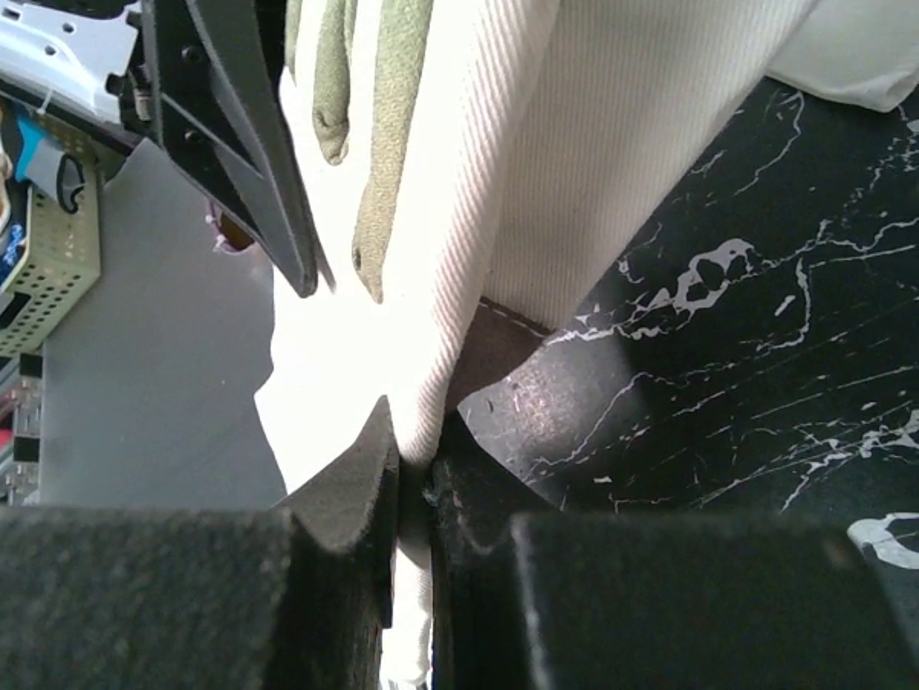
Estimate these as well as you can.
**How far off are the gripper fingertips from the fabric seen at x=852, y=54? Answer in millimeters.**
approximately 261 millimeters

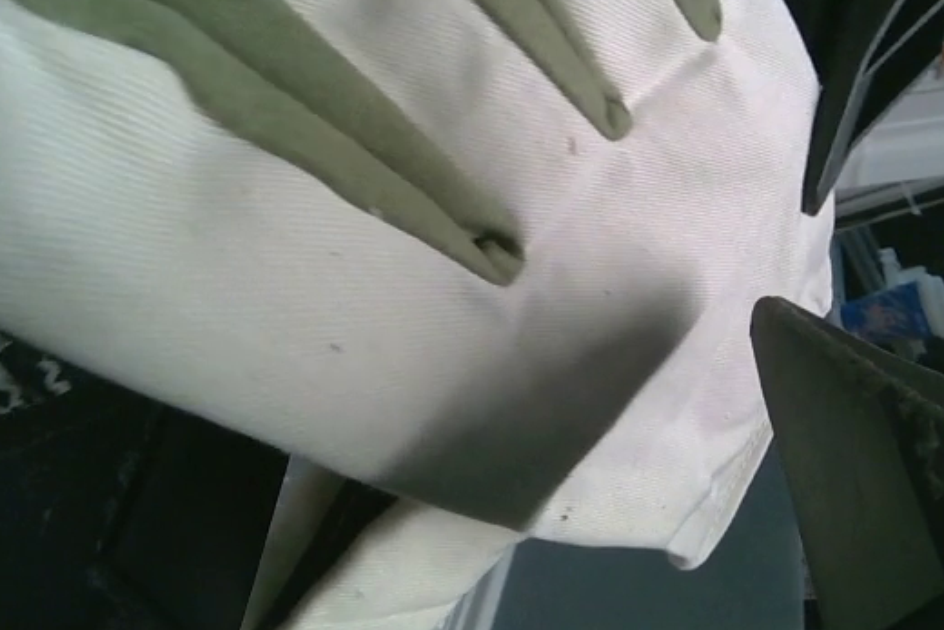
**How far off are the gripper fingertips from the fabric seen at x=576, y=402? Answer in millimeters.**
approximately 22 millimeters

